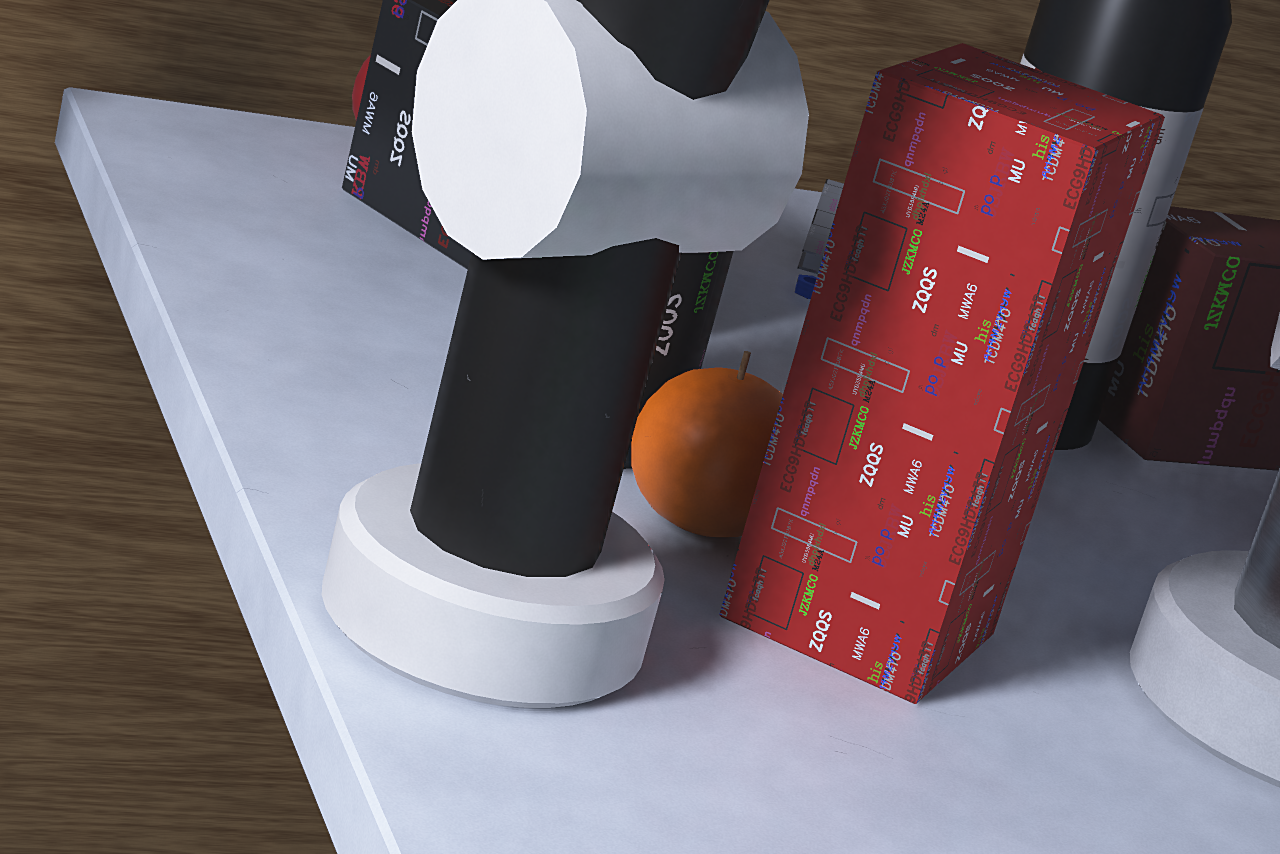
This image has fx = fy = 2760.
Looking at this photo, what's the depth of the point at (698, 396)? Reply in plain English. Answer: Somewhere near 953 millimeters.
Looking at this photo, what's the depth of the box located at (937, 363)? Reply in plain English. Answer: Somewhere near 863 millimeters.
Looking at this photo, what's the depth of the point at (946, 590)? Reply in plain English. Answer: Somewhere near 879 millimeters.
Looking at this photo, what's the depth of the point at (952, 57)? Reply in plain English. Answer: Somewhere near 890 millimeters.
